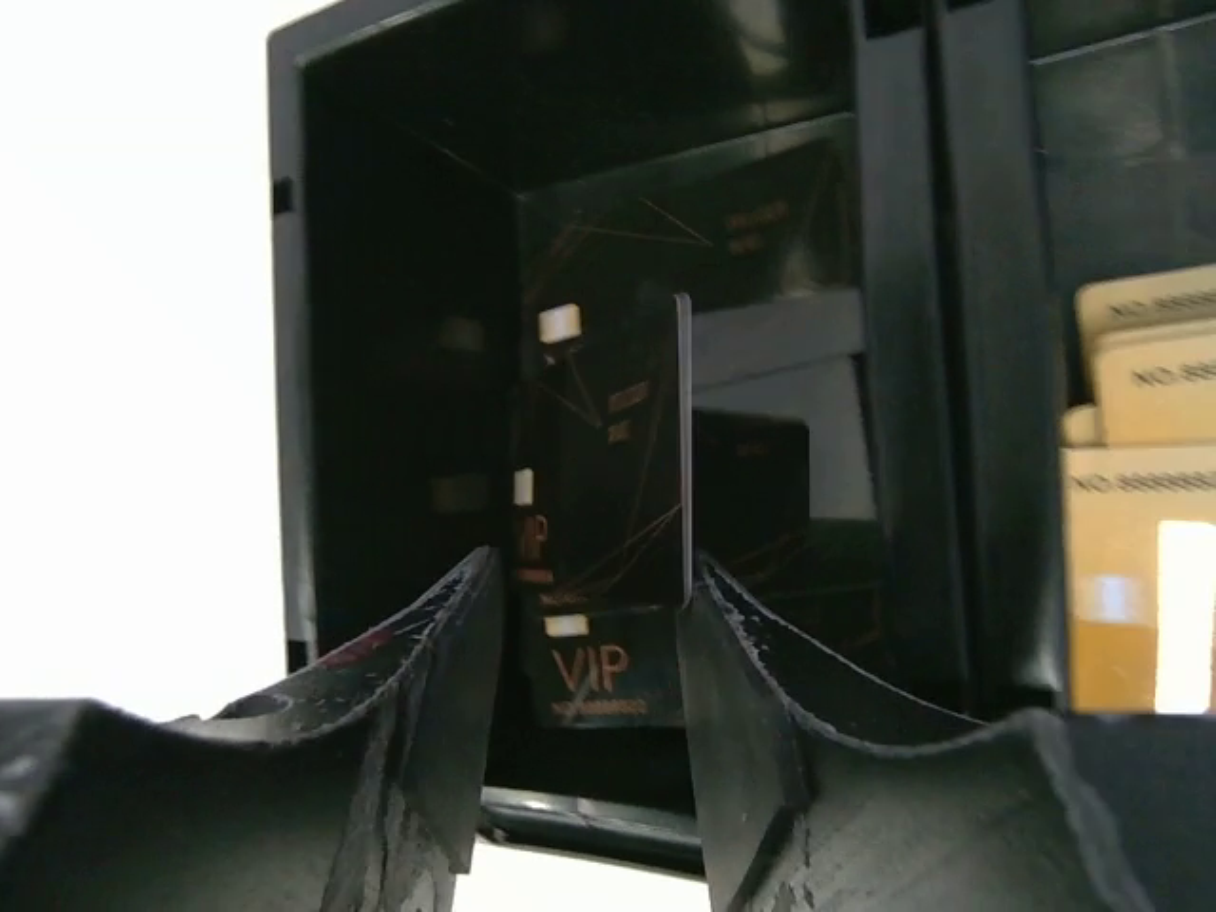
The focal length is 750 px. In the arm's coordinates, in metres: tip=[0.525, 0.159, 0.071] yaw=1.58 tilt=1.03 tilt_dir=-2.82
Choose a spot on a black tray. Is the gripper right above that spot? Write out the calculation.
Black tray: at (295, 379)
Where the gripper would land: (662, 555)
Offset right in the picture ~ -0.046 m
Offset up in the picture ~ 0.035 m
Picture right, in the arm's axes = (cos(yaw), sin(yaw)) = (cos(1.58), sin(1.58)) = (-0.009, 1.000)
Picture up, in the arm's axes = (-sin(yaw), cos(yaw)) = (-1.000, -0.009)
Move = offset right * picture right + offset up * picture up = -0.046 * (-0.009, 1.000) + 0.035 * (-1.000, -0.009) = (-0.035, -0.046) m
Goal = tip + move = (0.525, 0.159) + (-0.035, -0.046) = (0.490, 0.113) m
Distance to move = sqrt((-0.035)**2 + (-0.046)**2) = 0.058 m
Lined up (within 0.02 m)? 0.058 >= 0.02, so no
